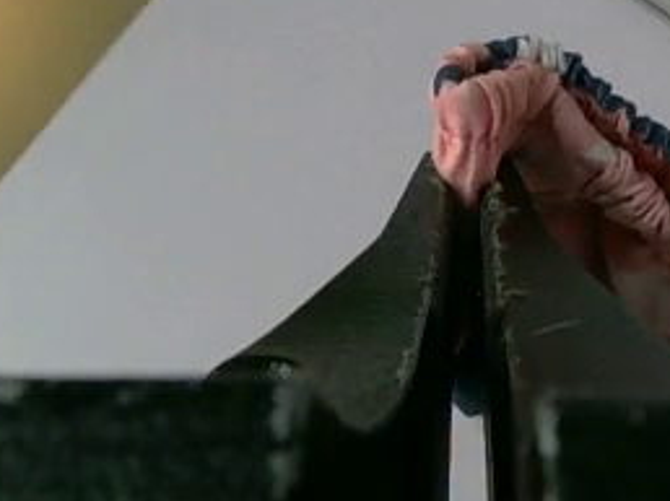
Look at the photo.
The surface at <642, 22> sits 95 cm from the camera.
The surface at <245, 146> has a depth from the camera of 90 cm.
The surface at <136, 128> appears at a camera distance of 90 cm.
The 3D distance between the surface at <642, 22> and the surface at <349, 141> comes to 33 cm.
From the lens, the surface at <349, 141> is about 91 cm away.
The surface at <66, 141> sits 90 cm from the camera.
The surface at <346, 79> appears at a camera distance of 92 cm.
